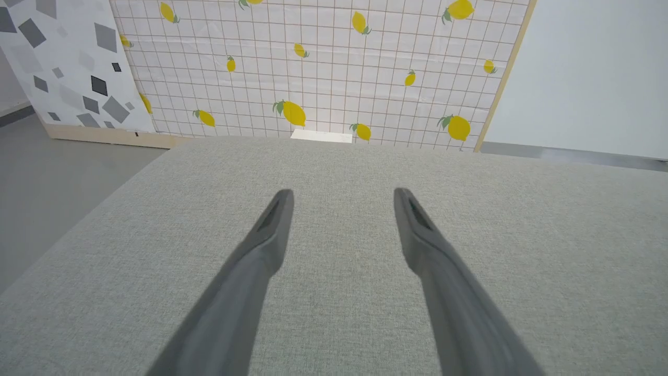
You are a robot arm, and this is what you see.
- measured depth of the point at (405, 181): 33.9 cm.
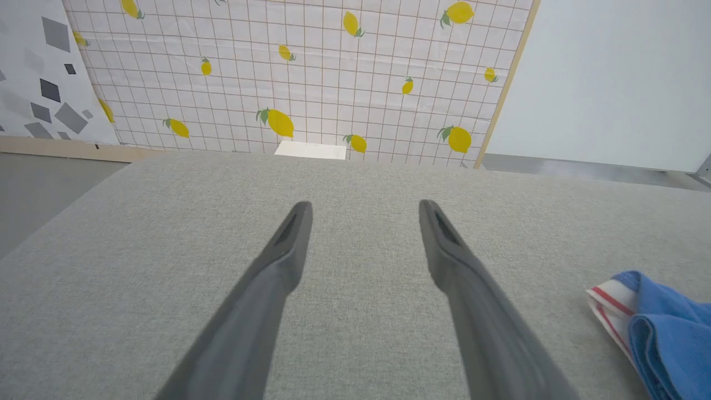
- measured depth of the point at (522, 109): 102.8 cm.
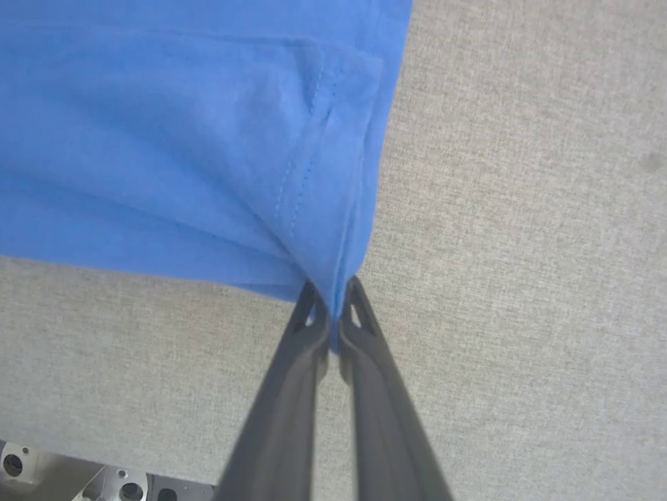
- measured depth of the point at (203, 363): 15.9 cm.
